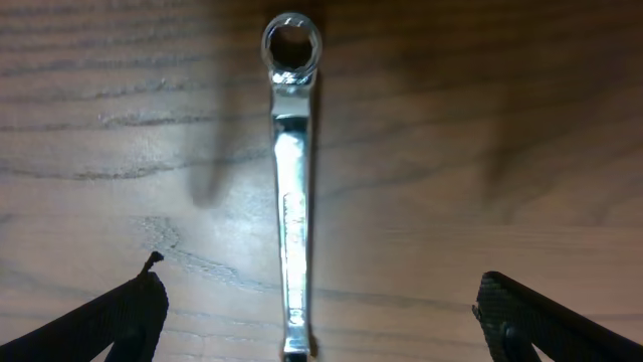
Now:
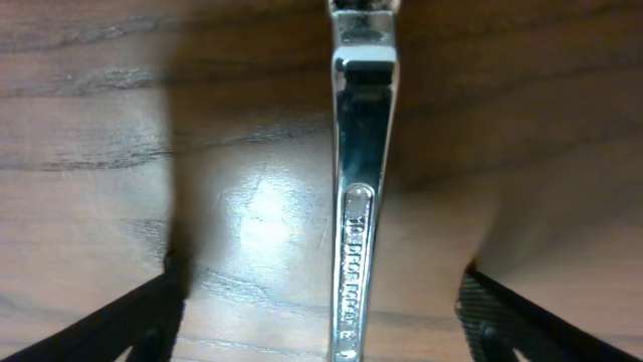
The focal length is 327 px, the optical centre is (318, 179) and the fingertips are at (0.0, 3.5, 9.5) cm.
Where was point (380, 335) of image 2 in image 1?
[325, 309]
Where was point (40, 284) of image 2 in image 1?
[61, 266]
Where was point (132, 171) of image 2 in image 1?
[138, 181]
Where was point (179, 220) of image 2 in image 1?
[170, 217]
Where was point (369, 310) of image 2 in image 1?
[314, 288]
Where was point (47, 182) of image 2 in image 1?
[76, 187]
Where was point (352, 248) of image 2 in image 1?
[293, 239]
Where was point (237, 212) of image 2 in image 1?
[213, 211]
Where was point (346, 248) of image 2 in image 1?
[288, 239]
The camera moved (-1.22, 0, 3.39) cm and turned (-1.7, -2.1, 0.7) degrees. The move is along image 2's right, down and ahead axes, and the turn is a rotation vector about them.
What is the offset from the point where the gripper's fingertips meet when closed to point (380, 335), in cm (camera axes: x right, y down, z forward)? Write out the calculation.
In image 1: (325, 309)
Lens distortion: small
With the camera's turn undone = (325, 309) rotated by (1.7, 2.1, -0.7) degrees = (338, 298)
Disparity in x = 338 - 380 = -42 px
Pixels from centre = 338 - 318 = 20 px
Depth = (focal length * move right - pixels from centre * move ahead) / disparity = (327 * (-1.22) - 20 * 3.39) / (-42) = (-398.94 - 67.8) / (-42) = -466.74 / (-42) = 11.1 cm
Right of the camera = (x - centre x) * depth / focal length = (380 - 318) * 11.1 / 327 = 2.1 cm
Down from the camera = (y - centre y) * depth / focal length = (335 - 179) * 11.1 / 327 = 5.3 cm
Offset = (right, down, depth) - fingertips = (2.1, 5.3, 11.1) - (0.0, 3.5, 9.5) = (2.1, 1.8, 1.6) cm
Between the fingers? no
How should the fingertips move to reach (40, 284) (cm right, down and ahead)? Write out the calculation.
In image 1: (61, 266)
Lens distortion: small
With the camera's turn undone = (61, 266) rotated by (1.7, 2.1, -0.7) degrees = (83, 256)
Disparity in x = 83 - 40 = 43 px
Pixels from centre = 83 - 318 = -235 px
Depth = (focal length * move right - pixels from centre * move ahead) / disparity = (327 * (-1.22) - (-235) * 3.39) / 43 = (-398.94 - (-796.65)) / 43 = 397.71 / 43 = 9.2 cm
Right of the camera = (x - centre x) * depth / focal length = (40 - 318) * 9.2 / 327 = -7.8 cm
Down from the camera = (y - centre y) * depth / focal length = (284 - 179) * 9.2 / 327 = 3.0 cm
Offset = (right, down, depth) - fingertips = (-7.8, 3.0, 9.2) - (0.0, 3.5, 9.5) = (-7.8, -0.5, -0.3) cm
Between the fingers? no
